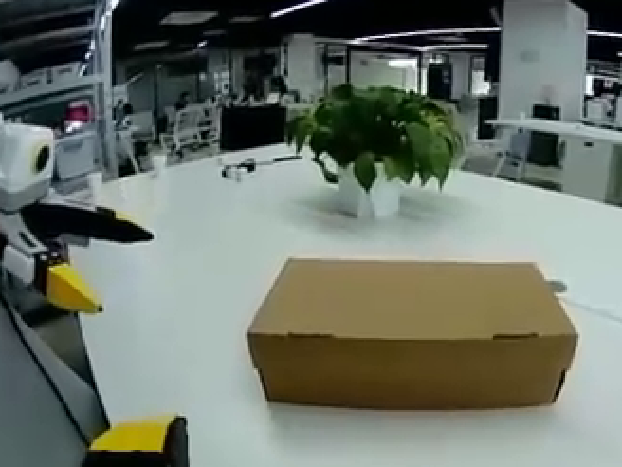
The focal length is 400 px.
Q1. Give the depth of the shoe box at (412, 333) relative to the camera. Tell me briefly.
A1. Depth: 0.321 m.

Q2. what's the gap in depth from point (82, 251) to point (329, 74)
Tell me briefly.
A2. The gap is 5.249 m.

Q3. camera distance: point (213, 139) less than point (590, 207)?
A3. nope

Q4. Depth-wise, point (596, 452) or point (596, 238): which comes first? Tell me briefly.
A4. Point (596, 452), it seems.

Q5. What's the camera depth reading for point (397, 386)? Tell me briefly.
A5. 0.339 m, roughly.

